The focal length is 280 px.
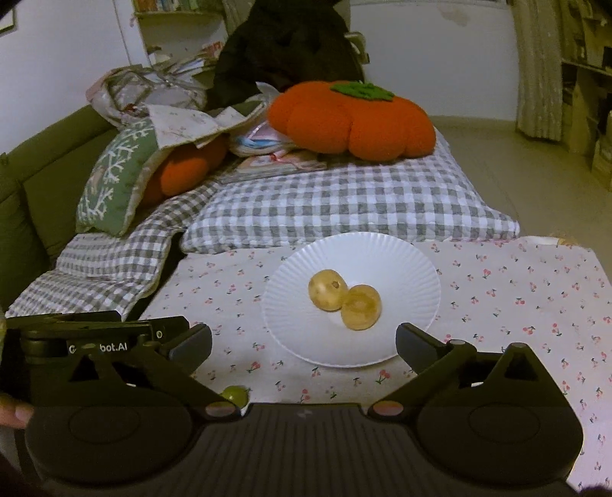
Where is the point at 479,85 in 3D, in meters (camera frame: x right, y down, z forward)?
(1.320, -1.318, 1.531)

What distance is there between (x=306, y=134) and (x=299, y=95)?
0.123 metres

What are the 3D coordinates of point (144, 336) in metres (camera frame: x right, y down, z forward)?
(-0.093, 0.044, 0.143)

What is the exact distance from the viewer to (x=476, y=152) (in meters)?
1.462

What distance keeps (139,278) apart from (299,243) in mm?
305

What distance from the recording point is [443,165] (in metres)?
0.480

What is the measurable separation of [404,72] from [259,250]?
201.3 centimetres

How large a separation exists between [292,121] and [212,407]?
529 mm

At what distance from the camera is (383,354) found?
0.842 ft

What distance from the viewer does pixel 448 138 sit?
5.532ft

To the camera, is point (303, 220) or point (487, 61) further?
point (487, 61)

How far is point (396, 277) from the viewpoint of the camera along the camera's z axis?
13.75 inches

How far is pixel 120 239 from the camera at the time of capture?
1.789 feet

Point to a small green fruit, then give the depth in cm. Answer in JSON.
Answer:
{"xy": [235, 395], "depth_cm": 27.6}

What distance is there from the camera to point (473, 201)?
0.397 meters

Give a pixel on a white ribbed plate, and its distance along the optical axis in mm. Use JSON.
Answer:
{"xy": [298, 337], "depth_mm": 304}

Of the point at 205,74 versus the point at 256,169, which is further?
the point at 205,74

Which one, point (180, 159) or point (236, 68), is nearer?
point (180, 159)

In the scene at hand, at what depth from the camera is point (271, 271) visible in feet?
1.449
